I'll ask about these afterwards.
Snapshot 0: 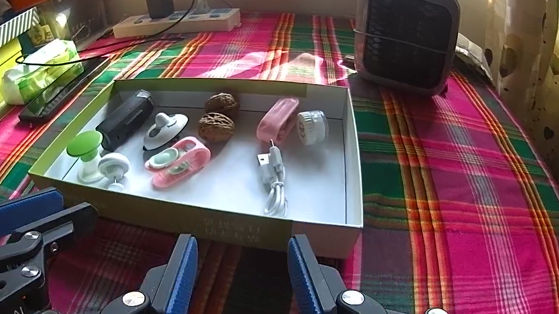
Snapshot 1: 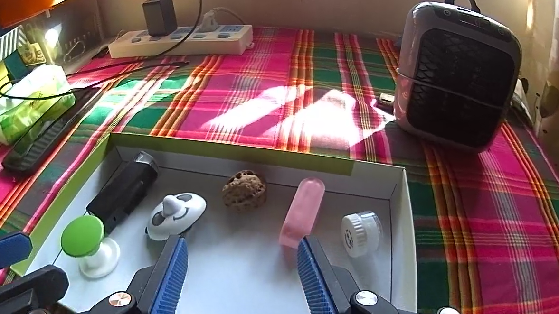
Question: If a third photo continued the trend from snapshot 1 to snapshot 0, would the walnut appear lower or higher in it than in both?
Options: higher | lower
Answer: higher

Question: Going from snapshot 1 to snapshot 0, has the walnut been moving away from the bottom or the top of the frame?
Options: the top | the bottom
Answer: the bottom

